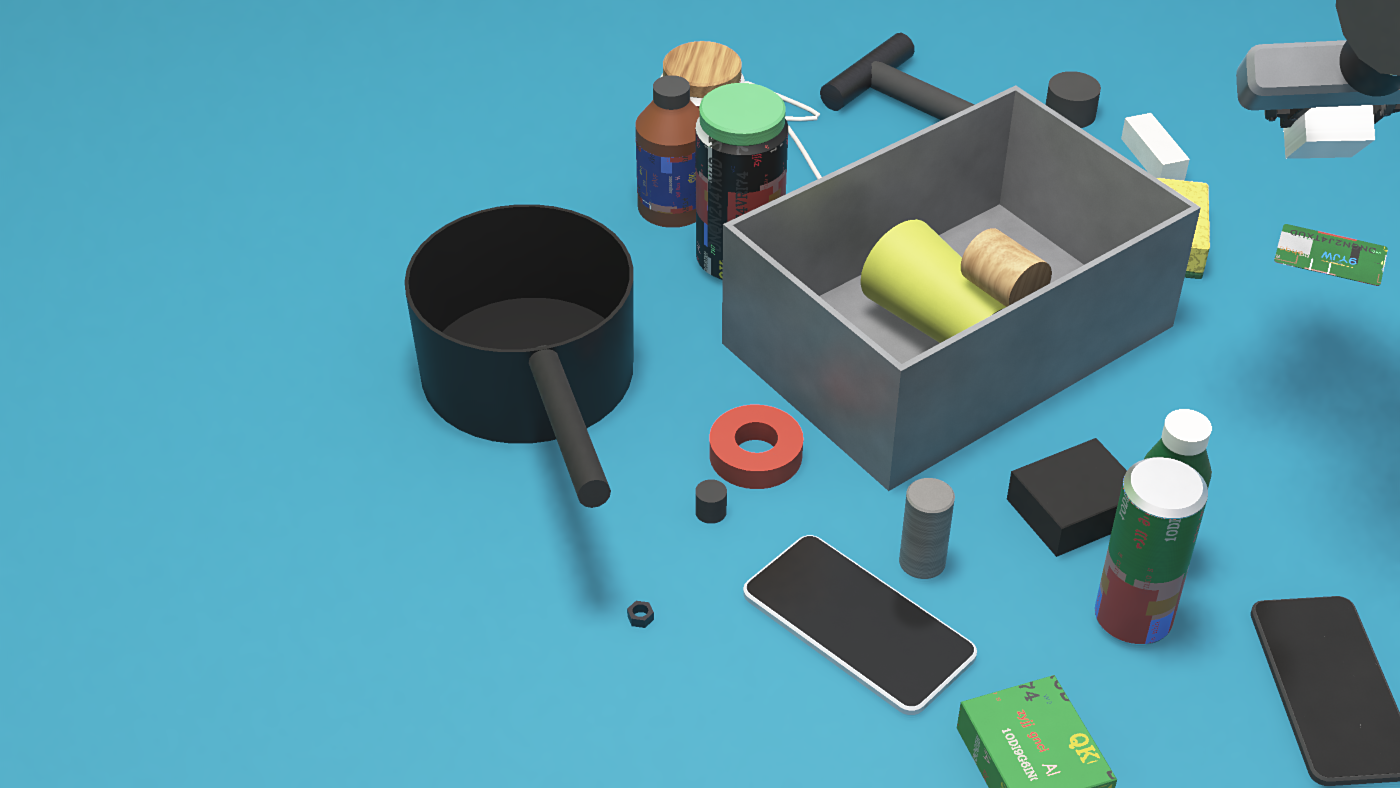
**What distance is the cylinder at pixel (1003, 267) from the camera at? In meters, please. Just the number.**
1.39

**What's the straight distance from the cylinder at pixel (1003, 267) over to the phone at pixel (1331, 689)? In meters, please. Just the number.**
0.38

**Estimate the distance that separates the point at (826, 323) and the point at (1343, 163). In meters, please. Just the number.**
0.59

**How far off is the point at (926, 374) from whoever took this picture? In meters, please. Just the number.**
1.31

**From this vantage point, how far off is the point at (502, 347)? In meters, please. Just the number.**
1.48

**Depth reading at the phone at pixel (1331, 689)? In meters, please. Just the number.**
1.23

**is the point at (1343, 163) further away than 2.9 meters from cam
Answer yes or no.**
No

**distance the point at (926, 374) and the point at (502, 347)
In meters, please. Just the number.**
0.35

